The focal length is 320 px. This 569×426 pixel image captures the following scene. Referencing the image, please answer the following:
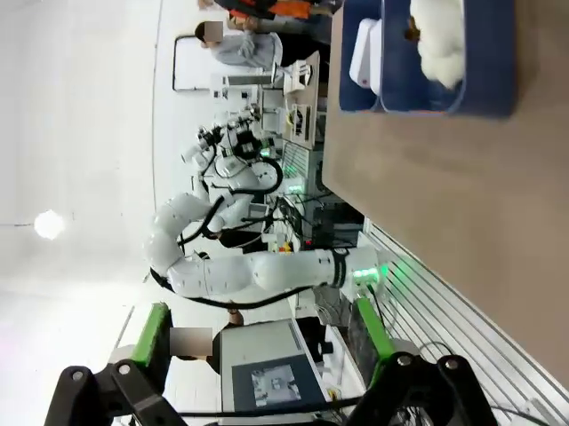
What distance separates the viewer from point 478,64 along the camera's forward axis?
261 millimetres

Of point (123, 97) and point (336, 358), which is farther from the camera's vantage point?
point (123, 97)

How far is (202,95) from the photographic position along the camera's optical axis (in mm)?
4186

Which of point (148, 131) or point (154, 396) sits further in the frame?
point (148, 131)

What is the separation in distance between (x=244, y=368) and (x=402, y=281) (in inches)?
27.62

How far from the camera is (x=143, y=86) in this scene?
12.806ft

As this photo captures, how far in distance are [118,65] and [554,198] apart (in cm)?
484.3

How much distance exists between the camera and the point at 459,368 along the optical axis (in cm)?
8.6

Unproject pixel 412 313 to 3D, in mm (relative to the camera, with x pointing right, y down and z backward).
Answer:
(336, 248, -773)

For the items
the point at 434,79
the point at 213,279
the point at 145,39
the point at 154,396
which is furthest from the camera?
the point at 145,39

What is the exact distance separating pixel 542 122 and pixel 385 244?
0.721m

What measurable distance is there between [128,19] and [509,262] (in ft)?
16.339

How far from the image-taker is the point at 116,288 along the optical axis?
439.7 centimetres

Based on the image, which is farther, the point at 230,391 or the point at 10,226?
the point at 10,226

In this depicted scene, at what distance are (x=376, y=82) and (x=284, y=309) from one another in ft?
11.956

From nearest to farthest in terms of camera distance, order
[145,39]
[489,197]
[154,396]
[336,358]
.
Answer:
[154,396], [489,197], [336,358], [145,39]

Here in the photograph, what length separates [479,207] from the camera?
0.376m

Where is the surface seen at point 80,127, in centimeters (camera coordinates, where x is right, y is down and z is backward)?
(-295.4, -133.3, -385.1)

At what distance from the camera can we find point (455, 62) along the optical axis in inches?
13.09

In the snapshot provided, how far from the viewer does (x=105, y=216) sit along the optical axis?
14.255 ft

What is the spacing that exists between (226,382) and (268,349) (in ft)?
0.814

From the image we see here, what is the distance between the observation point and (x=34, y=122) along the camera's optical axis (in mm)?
3627

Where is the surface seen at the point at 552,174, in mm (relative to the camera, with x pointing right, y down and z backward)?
(281, -47, -250)
